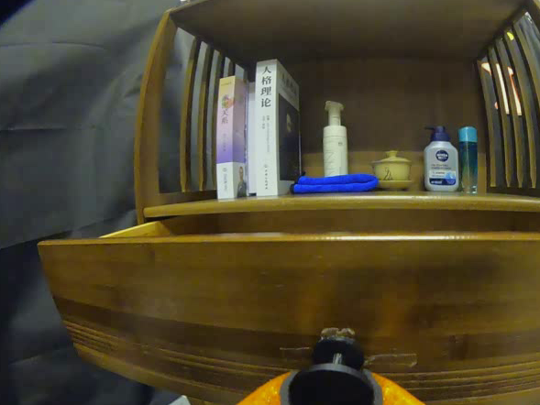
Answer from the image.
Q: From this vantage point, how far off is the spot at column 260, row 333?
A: It's about 15.8 centimetres away.
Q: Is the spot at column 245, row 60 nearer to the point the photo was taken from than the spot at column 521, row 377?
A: No
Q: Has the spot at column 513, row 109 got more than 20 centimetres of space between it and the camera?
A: Yes
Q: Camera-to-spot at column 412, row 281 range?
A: Estimated at 13.0 centimetres.
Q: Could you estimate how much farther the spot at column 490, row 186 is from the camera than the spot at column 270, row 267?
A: 34.0 centimetres behind.
